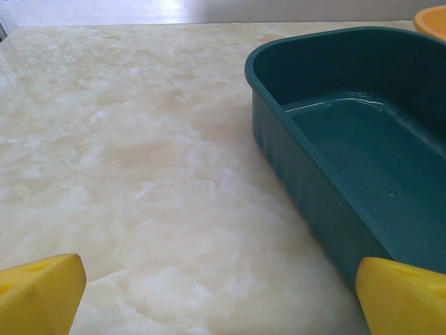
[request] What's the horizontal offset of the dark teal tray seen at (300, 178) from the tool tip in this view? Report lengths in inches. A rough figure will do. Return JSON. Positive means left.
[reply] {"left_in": -2}
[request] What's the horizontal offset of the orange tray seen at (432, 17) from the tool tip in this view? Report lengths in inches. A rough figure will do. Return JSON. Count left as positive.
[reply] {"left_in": -8}
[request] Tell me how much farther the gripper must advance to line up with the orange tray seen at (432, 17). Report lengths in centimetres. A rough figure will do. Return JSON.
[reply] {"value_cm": 23}
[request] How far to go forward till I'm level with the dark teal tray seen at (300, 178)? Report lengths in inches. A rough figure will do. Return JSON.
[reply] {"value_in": 3}
